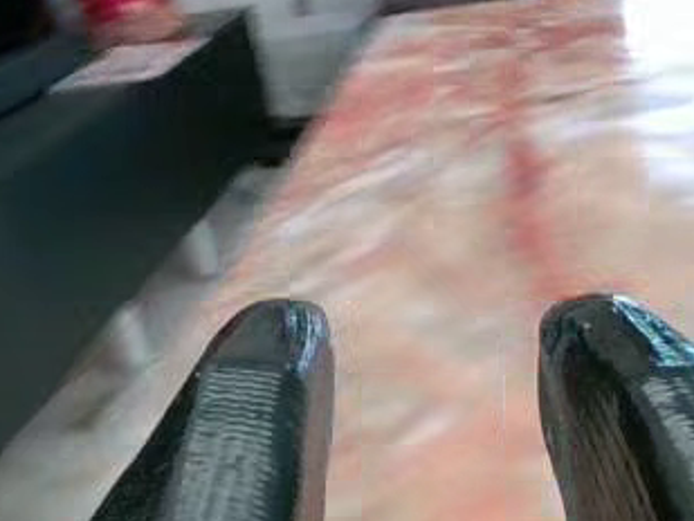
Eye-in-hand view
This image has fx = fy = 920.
Given the point at x=450, y=272 and the point at x=409, y=55, the farther one from the lens is the point at x=409, y=55.
The direct distance between the point at x=647, y=472 and the point at x=450, y=272 works out to 14.0 inches.
From where the picture was taken, the point at x=436, y=138 is about 23.3 inches away.
The point at x=647, y=472 is at a depth of 2.6 inches.
Looking through the camera, the point at x=450, y=104 is about 25.7 inches away.
